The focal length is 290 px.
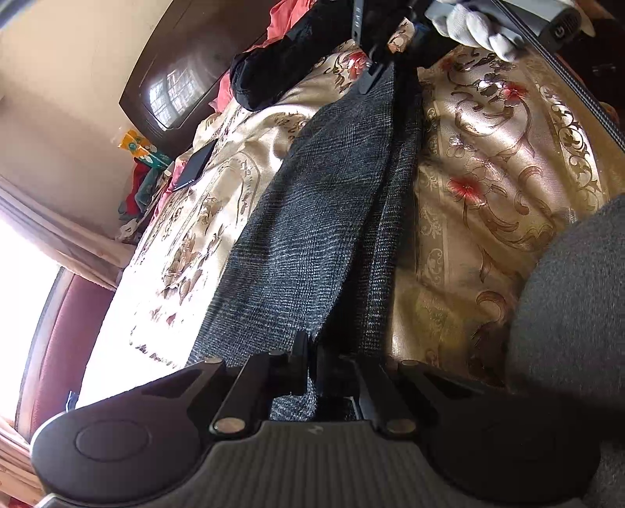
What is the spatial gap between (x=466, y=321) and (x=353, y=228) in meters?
0.085

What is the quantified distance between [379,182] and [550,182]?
11.6cm

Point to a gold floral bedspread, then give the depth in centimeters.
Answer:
[488,156], 16.4 centimeters

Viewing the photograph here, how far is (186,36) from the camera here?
2.714 ft

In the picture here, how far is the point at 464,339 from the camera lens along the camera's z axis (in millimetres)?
130

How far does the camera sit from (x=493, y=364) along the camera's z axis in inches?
4.71

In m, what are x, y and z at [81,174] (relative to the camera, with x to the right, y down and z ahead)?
(-1.784, -0.724, 1.611)

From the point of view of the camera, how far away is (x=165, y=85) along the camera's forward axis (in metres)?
1.056

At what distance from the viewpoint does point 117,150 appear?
1.630 m

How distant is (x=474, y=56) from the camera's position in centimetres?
19.8

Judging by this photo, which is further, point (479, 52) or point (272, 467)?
point (479, 52)

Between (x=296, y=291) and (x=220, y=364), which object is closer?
(x=220, y=364)

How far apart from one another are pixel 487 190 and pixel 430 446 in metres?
0.164

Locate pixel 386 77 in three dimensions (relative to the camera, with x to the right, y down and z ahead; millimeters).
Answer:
(69, -182, 228)

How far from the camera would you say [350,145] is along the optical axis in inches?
8.60

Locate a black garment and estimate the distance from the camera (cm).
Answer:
(281, 66), 47.7 cm

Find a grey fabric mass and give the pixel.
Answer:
[577, 305]

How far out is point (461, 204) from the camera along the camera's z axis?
0.165 meters

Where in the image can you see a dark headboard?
(175, 86)

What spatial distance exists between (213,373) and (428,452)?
67 mm
